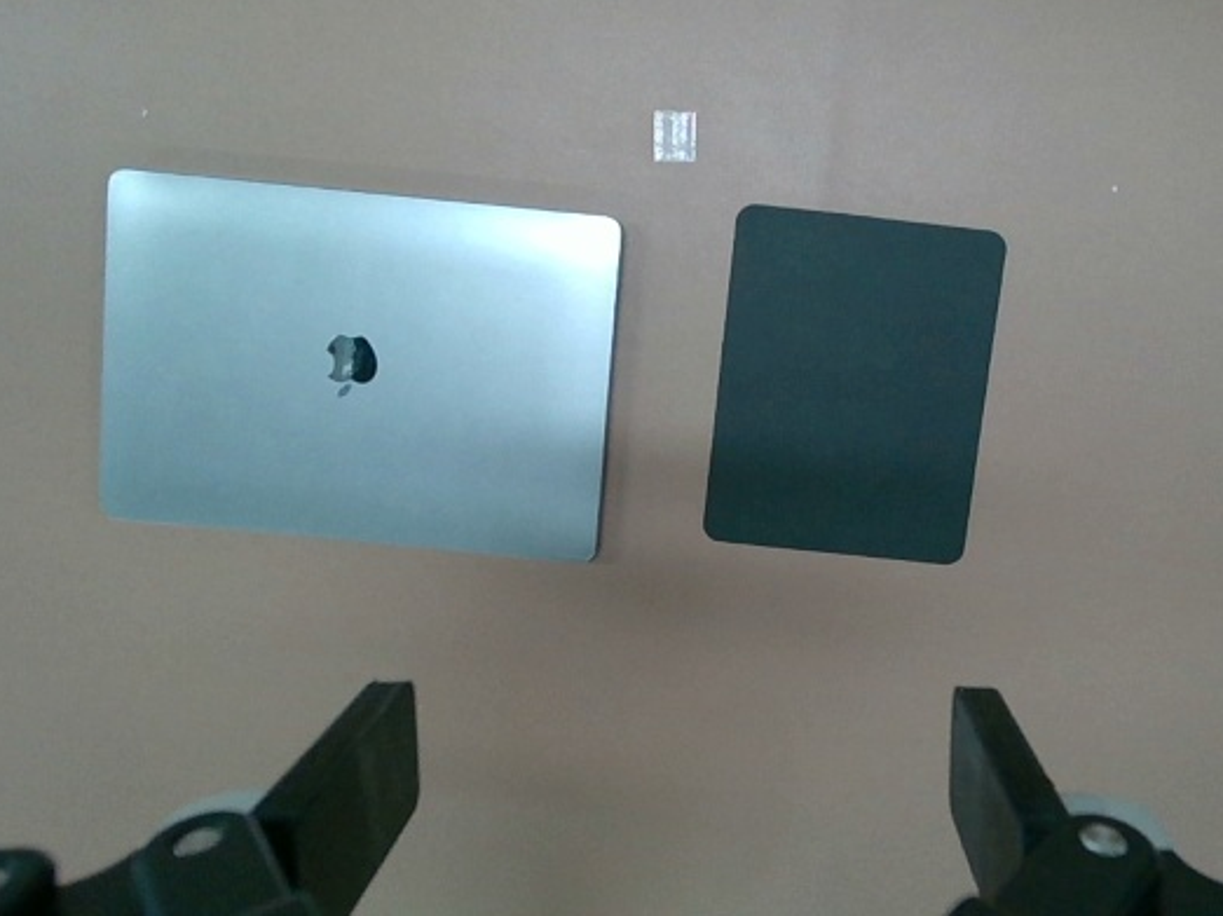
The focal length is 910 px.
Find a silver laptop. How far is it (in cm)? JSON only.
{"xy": [369, 366], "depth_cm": 54.1}
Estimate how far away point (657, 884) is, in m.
0.589
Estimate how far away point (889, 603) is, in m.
0.570
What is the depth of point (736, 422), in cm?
55.6
